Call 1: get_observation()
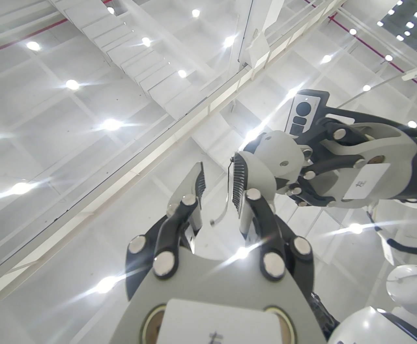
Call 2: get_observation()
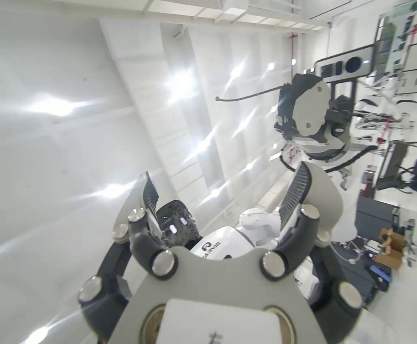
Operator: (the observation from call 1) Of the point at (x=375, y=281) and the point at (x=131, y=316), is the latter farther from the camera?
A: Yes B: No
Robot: B
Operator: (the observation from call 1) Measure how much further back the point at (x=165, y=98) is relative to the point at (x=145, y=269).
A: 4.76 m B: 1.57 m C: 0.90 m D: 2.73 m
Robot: D
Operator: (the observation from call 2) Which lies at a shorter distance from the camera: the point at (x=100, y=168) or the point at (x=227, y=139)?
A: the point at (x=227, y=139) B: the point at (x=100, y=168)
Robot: B
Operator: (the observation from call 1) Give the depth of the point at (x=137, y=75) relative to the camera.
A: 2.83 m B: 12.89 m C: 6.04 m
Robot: A
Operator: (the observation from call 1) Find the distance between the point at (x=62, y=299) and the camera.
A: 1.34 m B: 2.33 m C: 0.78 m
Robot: B
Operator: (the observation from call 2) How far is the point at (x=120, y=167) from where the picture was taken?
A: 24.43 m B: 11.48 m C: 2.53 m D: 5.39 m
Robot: C
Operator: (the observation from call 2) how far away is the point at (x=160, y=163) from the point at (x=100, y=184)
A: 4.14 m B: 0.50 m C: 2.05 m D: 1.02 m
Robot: D
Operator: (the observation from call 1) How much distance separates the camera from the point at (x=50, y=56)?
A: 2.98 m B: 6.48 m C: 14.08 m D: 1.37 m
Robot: A
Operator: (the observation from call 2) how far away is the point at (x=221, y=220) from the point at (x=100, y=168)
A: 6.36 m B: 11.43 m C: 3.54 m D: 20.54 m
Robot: C
